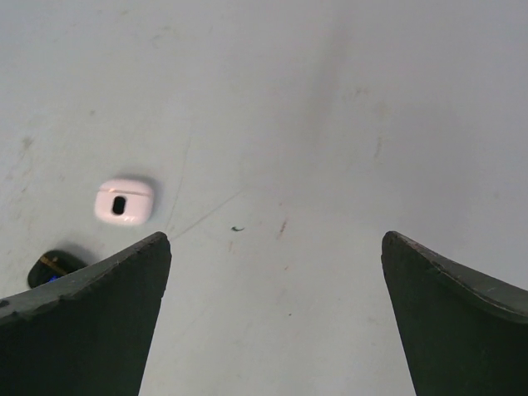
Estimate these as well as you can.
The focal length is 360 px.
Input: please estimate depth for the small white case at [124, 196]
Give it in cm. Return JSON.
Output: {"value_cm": 33.9}
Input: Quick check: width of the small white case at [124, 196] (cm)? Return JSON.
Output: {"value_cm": 5.3}
